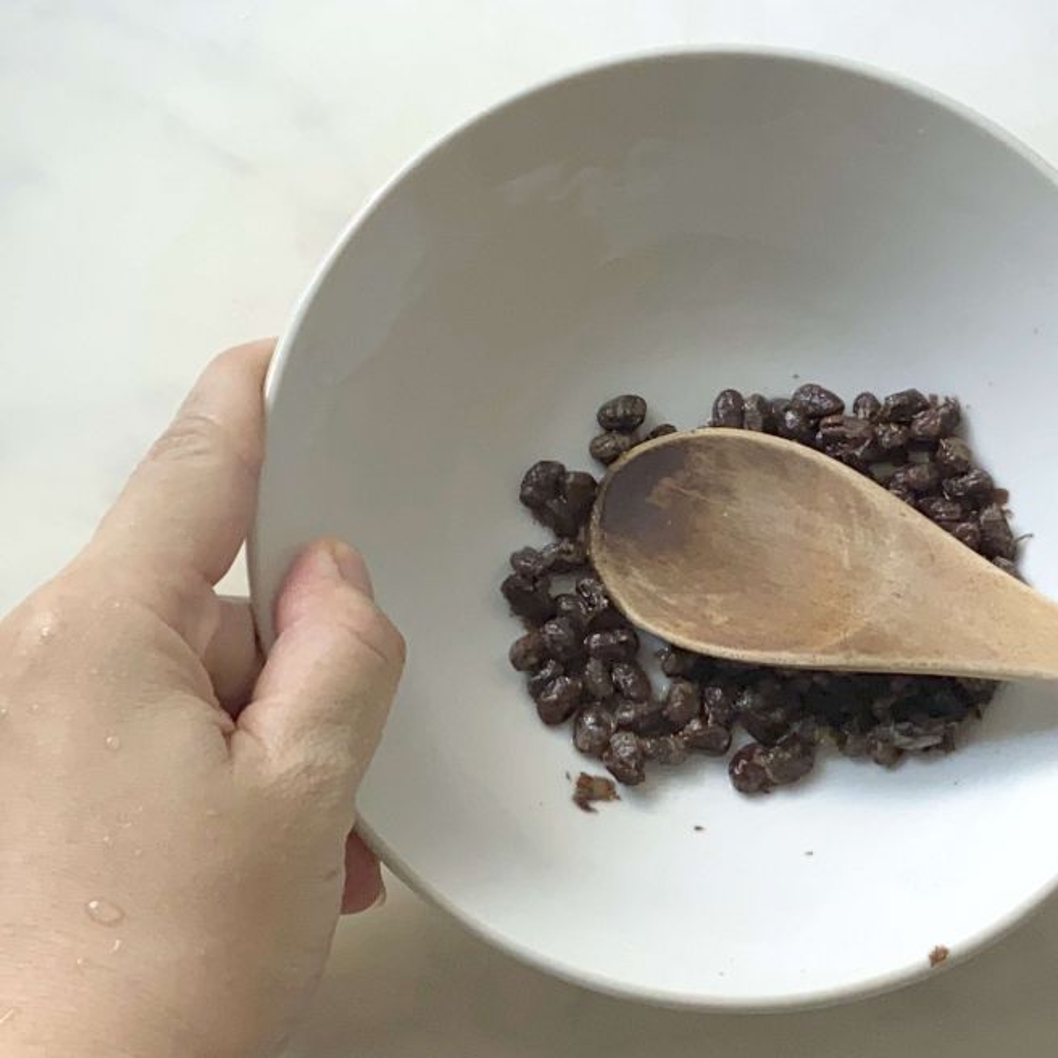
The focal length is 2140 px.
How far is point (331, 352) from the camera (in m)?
0.378
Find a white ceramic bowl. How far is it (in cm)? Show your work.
Location: (683, 316)
Edge pixels: (702, 52), (747, 1007)
Span in the image = sqrt((747 - 702)^2 + (1007 - 52)^2) = 956 px
Actual span ≈ 17.9 cm
Distance from the camera = focal length * actual span / span in the image = 2140 * 17.9 / 956 = 40.1 cm
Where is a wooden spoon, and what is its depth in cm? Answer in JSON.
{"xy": [808, 568], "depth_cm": 40.7}
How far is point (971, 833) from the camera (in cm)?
39.8
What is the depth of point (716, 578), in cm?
41.1
